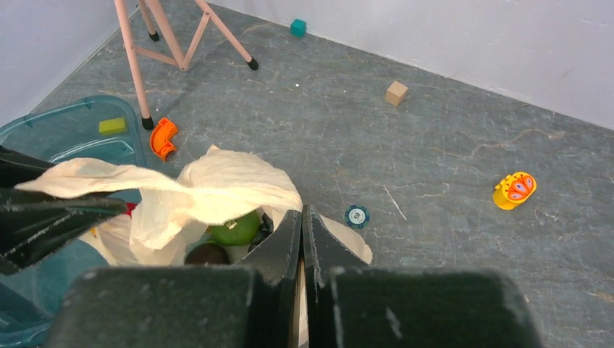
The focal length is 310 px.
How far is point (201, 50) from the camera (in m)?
0.697
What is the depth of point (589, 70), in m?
0.522
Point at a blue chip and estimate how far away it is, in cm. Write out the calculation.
Pixel: (357, 213)
Edge pixels: (345, 216), (369, 216)
Size in pixels = 369 - 345 = 24 px
Actual size: about 4.0 cm
Distance from the camera = focal length * actual size / size in pixels = 310 * 4.0 / 24 = 51.7 cm
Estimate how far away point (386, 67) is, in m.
0.661
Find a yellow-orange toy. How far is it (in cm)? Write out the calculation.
Pixel: (517, 186)
Edge pixels: (497, 206), (529, 174)
Size in pixels = sqrt((529 - 497)^2 + (206 - 174)^2) = 45 px
Actual size: about 7.0 cm
Distance from the camera = focal length * actual size / size in pixels = 310 * 7.0 / 45 = 48.2 cm
